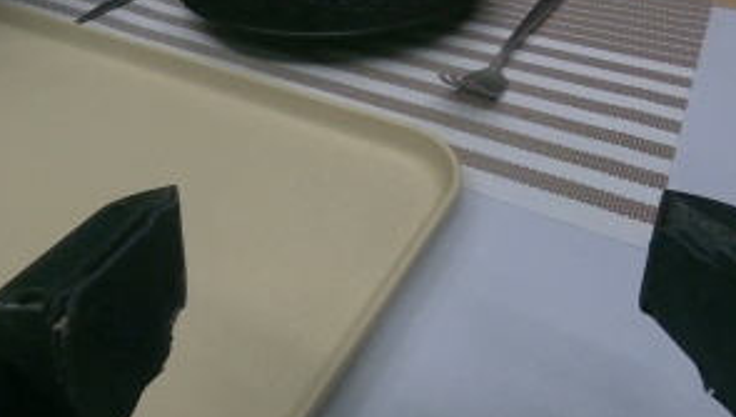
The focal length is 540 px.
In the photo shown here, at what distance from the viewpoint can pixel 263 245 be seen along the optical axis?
20.2 cm

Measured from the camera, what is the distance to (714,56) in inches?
11.92

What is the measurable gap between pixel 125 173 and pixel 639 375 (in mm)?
209

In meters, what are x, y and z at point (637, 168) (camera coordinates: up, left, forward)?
(0.017, -0.115, 0.233)

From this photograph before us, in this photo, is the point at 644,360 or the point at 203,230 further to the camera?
the point at 203,230

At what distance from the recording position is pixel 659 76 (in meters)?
0.29

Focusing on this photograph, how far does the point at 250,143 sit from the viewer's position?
24.7 centimetres

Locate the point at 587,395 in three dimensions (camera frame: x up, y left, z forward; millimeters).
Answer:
(-54, -64, 160)

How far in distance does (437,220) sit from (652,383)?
83mm

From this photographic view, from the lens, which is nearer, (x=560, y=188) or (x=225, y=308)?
(x=225, y=308)

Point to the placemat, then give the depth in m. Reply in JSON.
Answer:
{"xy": [582, 126], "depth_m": 0.255}

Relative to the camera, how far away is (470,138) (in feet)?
0.82

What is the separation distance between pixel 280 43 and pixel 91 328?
28.4cm

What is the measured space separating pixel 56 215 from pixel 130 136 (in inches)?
2.15

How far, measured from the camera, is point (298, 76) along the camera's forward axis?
0.970 feet

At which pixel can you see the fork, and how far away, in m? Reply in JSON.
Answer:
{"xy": [510, 43], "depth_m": 0.310}

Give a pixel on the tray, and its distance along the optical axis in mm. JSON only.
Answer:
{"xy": [83, 138], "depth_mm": 253}

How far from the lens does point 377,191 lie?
0.729 feet

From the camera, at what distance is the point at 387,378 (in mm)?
165

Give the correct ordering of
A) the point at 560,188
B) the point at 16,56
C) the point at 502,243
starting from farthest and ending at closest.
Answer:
the point at 16,56
the point at 560,188
the point at 502,243
